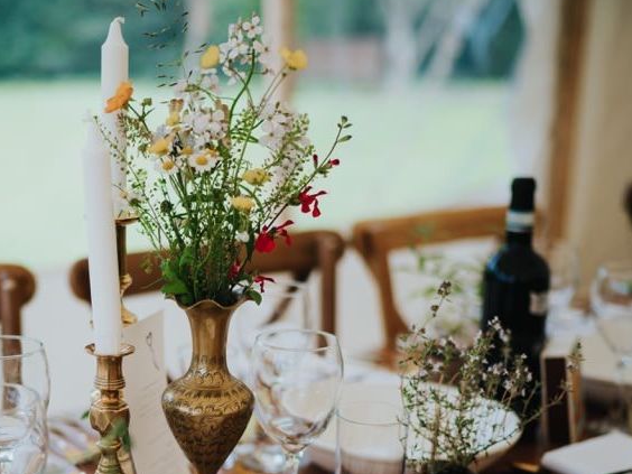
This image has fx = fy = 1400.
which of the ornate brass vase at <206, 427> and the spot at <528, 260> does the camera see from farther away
the spot at <528, 260>

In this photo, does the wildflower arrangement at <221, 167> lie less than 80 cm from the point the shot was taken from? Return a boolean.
false

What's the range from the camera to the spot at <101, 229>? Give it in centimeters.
101.7 cm

